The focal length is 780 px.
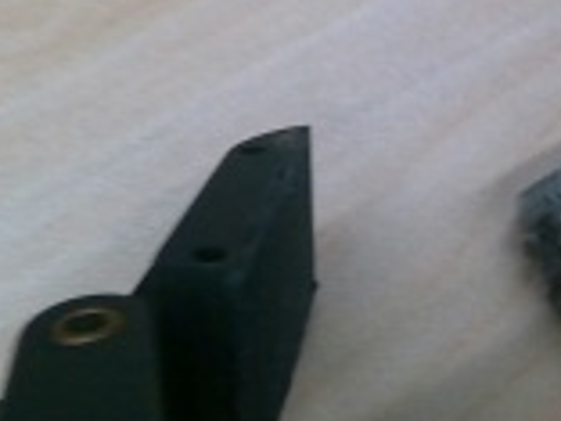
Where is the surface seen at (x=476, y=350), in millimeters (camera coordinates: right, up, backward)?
(28, -20, -110)

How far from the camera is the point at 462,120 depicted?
121 millimetres

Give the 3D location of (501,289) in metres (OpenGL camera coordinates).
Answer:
(0.033, -0.012, -0.112)

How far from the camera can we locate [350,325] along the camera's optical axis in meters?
0.113

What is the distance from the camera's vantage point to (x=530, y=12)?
0.414 feet

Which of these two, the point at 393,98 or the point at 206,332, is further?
the point at 393,98

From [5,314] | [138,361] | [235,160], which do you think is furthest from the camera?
[5,314]

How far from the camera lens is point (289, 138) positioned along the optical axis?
0.096 meters

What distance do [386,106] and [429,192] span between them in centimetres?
1.6

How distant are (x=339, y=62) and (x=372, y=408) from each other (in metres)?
0.054

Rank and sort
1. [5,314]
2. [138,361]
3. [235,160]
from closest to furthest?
[138,361], [235,160], [5,314]

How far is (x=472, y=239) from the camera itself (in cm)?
11.5

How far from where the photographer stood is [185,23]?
5.16 inches

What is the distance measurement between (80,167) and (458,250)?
0.191 ft

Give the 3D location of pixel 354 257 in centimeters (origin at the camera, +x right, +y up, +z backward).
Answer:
(1.1, -0.7, -11.6)

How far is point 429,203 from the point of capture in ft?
0.386

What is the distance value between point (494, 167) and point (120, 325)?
2.68 inches

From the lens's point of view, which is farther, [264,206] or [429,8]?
[429,8]

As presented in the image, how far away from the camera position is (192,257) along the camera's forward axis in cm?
7.4

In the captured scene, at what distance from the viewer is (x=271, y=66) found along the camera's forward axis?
127 millimetres

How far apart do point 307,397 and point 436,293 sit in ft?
0.076
